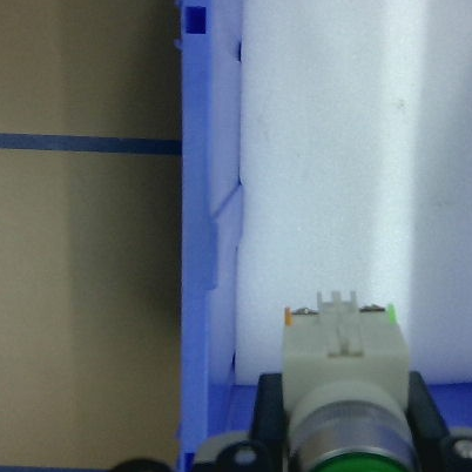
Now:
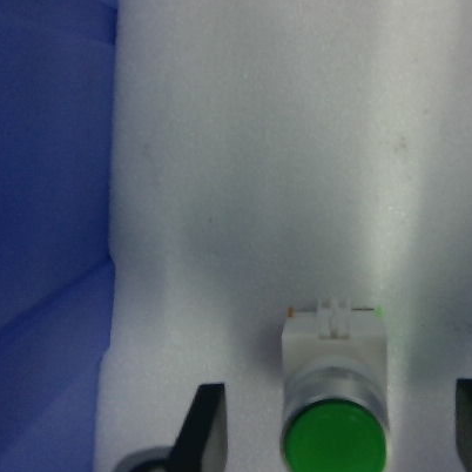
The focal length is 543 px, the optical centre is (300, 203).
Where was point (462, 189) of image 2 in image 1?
[435, 127]
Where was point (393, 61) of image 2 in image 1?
[393, 60]
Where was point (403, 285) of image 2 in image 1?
[408, 184]
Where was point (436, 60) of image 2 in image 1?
[415, 57]
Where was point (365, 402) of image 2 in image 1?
moved
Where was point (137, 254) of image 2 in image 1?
[257, 180]
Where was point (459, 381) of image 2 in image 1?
on the gripper
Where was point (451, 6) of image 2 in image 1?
[421, 28]
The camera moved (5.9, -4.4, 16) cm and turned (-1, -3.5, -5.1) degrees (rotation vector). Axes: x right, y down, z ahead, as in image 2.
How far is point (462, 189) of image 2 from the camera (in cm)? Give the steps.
Match in image 1: (435, 127)
Lens distortion: small
With the camera's turn undone = (435, 127) rotated by (1, 3.5, 5.1) degrees = (478, 130)
Shift in y = 130 - 189 = -59 px
Pixels from centre = 130 - 203 = -73 px
Depth = (focal length * move down - pixels from centre * move ahead) / shift = (543 * (-4.4) - (-73) * 16) / (-59) = (-2389.2 - (-1168)) / (-59) = -1221.2 / (-59) = 20.7 cm
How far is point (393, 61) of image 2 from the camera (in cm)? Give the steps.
Match in image 1: (393, 60)
Lens distortion: small
With the camera's turn undone = (393, 60) rotated by (1, 3.5, 5.1) degrees = (441, 58)
Shift in x = 441 - 393 = 48 px
Pixels from centre = 441 - 300 = 141 px
Depth = (focal length * move right - pixels from centre * move ahead) / shift = (543 * 5.9 - 141 * 16) / 48 = (3203.7 - 2256) / 48 = 947.7 / 48 = 19.7 cm
